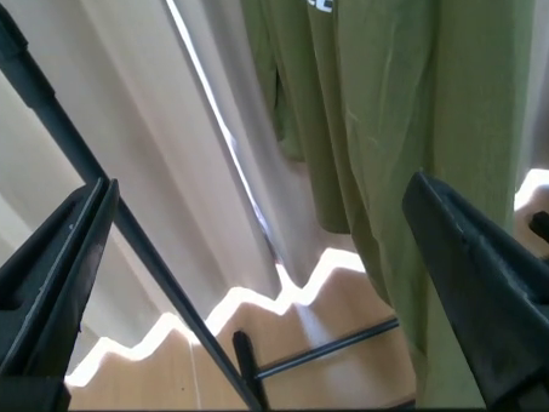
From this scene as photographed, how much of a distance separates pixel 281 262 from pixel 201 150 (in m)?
0.350

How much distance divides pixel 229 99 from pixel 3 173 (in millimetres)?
382

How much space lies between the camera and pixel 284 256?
35.06 inches

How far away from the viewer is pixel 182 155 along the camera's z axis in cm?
65.8

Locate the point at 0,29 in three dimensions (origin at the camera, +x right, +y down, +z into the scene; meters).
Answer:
(-0.212, -0.137, 0.280)

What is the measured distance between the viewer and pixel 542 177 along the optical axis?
3.207 feet

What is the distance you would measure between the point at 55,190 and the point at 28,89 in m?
0.366

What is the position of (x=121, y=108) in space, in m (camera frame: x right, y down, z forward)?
(-0.231, -0.148, 0.571)

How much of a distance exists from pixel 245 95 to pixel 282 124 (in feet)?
0.280

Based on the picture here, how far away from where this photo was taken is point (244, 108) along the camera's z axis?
2.114 feet

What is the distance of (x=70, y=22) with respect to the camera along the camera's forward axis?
481mm

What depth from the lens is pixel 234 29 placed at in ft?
1.830

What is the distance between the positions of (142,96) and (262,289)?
1.782 ft

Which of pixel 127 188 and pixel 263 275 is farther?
pixel 263 275

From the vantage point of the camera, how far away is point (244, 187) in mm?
739

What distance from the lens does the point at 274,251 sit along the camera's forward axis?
2.840 feet

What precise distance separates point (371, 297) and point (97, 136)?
711 millimetres

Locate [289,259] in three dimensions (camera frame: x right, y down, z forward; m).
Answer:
(0.030, 0.123, 0.907)

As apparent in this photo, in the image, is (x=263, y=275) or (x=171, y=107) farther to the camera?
(x=263, y=275)

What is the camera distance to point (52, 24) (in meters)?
0.475

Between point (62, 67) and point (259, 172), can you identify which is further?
point (259, 172)
